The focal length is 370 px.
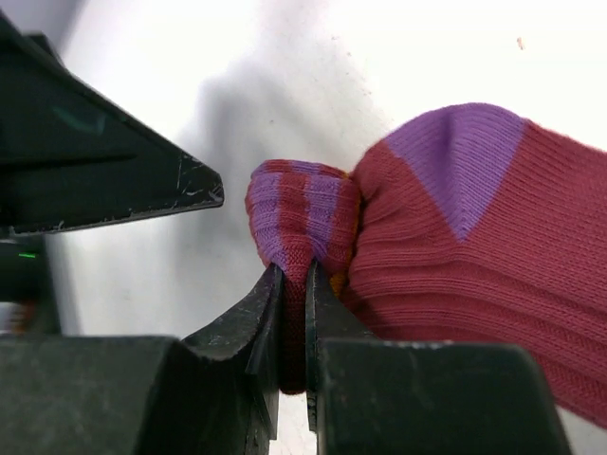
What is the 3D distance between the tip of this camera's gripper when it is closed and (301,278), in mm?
22

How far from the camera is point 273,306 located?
99 millimetres

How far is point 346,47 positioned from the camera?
7.19 inches

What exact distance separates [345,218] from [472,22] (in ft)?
0.306

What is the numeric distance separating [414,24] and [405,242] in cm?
9.8

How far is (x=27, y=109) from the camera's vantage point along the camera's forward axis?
121mm

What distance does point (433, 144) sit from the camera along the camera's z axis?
13.4cm

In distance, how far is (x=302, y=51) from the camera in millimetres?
200

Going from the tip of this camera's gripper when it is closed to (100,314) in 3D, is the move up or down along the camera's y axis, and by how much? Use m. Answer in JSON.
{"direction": "down", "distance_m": 0.051}

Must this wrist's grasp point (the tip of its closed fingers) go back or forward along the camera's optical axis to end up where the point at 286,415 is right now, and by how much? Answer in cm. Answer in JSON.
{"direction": "back", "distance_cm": 5.2}

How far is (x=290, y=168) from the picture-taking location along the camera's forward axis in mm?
153

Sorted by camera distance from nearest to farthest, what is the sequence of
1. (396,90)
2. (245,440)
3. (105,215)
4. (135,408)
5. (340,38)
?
1. (135,408)
2. (245,440)
3. (105,215)
4. (396,90)
5. (340,38)

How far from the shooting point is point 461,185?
12.8cm

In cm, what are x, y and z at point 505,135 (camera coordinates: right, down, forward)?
(6.4, -3.0, 12.2)

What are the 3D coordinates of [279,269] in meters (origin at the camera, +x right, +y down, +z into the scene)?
(-0.011, 0.015, 0.131)

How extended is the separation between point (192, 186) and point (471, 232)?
0.338 feet

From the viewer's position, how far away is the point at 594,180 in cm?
11.0

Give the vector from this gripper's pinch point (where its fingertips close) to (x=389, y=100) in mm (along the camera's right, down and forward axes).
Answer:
(40, -74, 15)

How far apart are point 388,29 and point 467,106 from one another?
6.4 centimetres

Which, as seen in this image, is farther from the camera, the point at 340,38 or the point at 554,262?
the point at 340,38

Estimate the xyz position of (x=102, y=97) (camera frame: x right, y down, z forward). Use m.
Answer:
(-0.073, -0.045, 0.129)

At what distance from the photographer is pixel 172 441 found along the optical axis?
3.3cm

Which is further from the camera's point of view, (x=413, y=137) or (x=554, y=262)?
(x=413, y=137)

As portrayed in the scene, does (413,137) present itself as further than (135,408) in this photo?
Yes

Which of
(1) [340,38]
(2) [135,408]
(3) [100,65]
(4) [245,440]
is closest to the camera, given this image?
(2) [135,408]

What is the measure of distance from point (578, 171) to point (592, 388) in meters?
0.064

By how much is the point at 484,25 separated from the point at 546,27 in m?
0.022
